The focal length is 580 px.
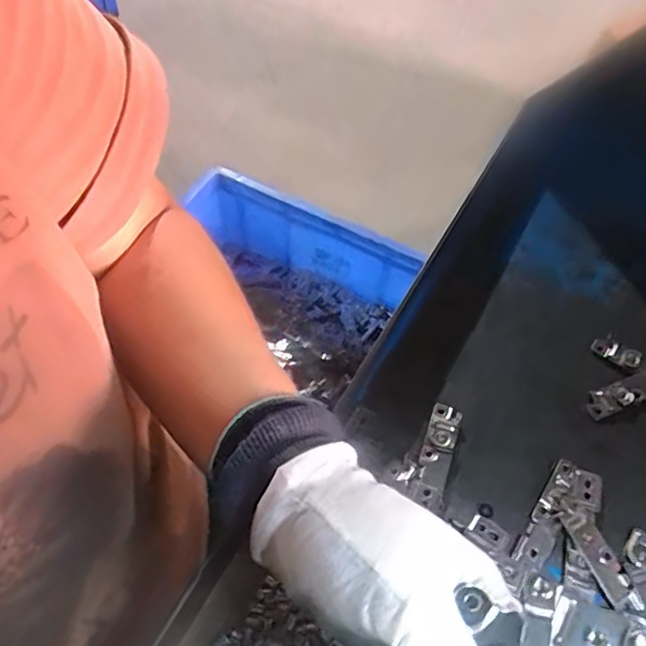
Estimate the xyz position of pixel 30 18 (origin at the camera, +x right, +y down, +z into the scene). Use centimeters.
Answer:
(-11.0, -11.4, 22.9)

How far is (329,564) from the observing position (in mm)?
203

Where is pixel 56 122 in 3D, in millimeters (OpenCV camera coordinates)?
(-109, -82, 247)

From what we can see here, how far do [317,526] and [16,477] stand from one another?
4.41 inches

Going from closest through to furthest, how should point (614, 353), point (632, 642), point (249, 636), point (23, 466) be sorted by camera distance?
point (632, 642) → point (23, 466) → point (249, 636) → point (614, 353)

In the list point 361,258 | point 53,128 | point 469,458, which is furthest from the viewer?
point 361,258

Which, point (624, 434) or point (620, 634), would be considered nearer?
point (620, 634)

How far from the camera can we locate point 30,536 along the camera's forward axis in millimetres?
223

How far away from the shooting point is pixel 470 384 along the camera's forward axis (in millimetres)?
415

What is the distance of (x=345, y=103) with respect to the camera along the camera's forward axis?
2170 millimetres

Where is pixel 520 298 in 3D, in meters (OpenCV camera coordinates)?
(0.159, -0.019, 0.464)

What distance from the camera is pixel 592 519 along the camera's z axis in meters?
0.359

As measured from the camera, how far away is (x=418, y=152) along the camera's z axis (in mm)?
2145

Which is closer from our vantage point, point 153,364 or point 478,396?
point 153,364

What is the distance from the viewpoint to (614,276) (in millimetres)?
473

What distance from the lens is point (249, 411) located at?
0.254 meters

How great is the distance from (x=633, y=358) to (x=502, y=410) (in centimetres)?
11.7

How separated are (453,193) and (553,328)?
1846 mm

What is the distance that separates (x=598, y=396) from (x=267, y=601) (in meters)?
0.272

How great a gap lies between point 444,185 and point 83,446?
2.066m

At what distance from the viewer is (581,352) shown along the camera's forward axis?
1.412 ft

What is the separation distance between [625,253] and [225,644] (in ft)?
1.540

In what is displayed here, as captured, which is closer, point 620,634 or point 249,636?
point 620,634
